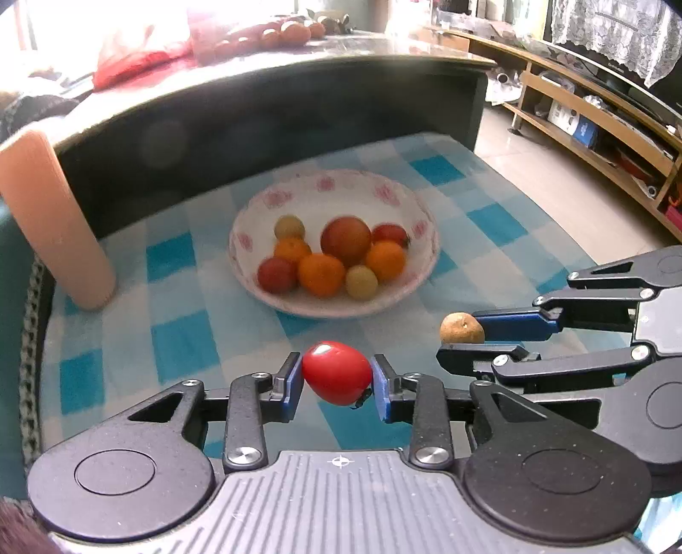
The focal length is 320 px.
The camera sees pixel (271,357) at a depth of 233 millimetres.
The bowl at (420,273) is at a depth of 243 millimetres.
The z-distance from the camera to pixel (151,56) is 470 millimetres.
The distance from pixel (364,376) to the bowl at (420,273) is 127 millimetres.
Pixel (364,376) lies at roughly 139 millimetres from the camera.
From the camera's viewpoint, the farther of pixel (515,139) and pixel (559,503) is pixel (515,139).
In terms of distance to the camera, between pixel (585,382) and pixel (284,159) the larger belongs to pixel (284,159).
